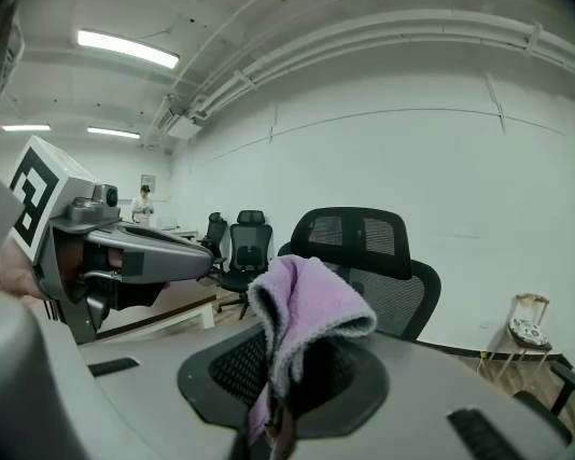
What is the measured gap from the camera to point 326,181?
154.6 centimetres

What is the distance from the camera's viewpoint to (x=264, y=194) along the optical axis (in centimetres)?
202.3

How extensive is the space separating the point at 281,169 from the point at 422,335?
2279 mm

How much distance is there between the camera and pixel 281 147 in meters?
1.858

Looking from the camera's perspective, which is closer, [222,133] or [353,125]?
[353,125]

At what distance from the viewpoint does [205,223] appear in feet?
9.540

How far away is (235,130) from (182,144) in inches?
96.81

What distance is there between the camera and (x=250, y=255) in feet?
6.270

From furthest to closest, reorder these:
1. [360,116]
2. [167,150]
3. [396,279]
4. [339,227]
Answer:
[167,150], [360,116], [339,227], [396,279]

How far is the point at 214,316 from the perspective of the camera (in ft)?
5.086

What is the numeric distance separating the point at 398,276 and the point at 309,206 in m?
1.357

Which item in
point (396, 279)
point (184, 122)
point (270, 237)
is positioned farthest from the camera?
point (184, 122)

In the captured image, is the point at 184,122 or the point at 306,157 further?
the point at 184,122

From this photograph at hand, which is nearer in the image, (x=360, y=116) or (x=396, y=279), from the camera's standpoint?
(x=396, y=279)

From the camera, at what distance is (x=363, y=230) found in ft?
1.398

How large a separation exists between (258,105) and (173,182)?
3.402 m

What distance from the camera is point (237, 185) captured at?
2.333 meters

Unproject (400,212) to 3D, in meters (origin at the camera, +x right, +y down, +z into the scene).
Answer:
(0.920, -0.149, 1.174)

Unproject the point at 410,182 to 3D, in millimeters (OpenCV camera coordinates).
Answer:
(996, -395, 1110)

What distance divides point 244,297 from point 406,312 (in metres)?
1.680

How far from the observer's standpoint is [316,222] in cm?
50.0

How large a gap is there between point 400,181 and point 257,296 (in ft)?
4.924

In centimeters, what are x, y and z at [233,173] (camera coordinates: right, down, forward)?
(-83.8, -86.7, 239.5)
